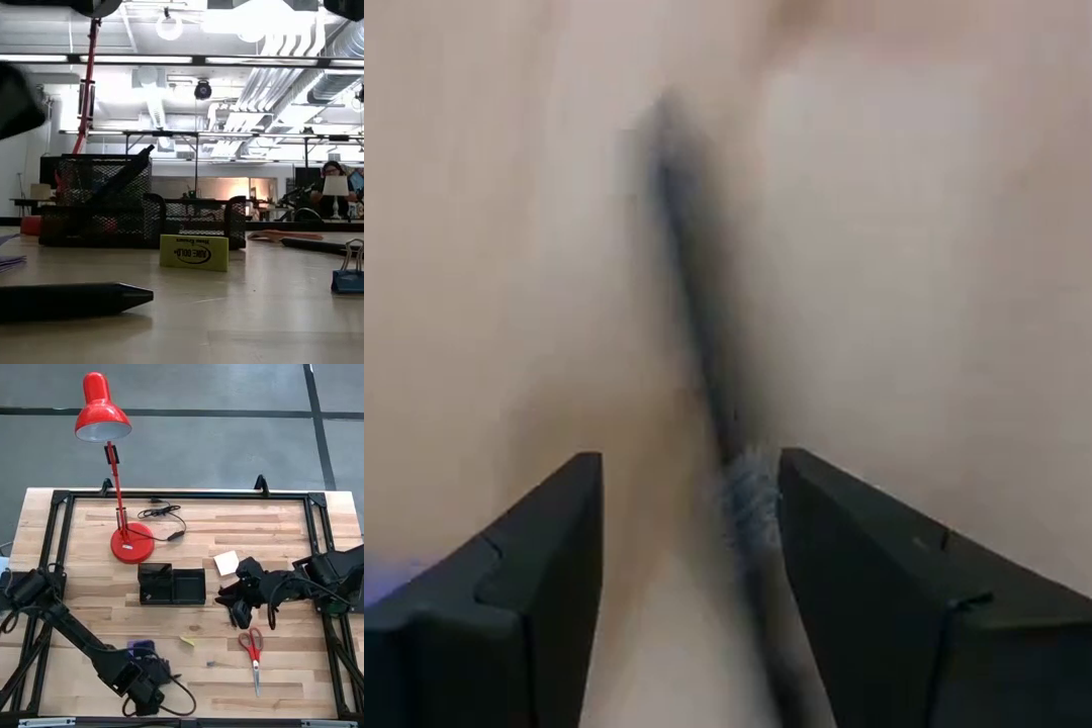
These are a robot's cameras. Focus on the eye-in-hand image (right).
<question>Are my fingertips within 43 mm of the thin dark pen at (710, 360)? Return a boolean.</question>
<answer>true</answer>
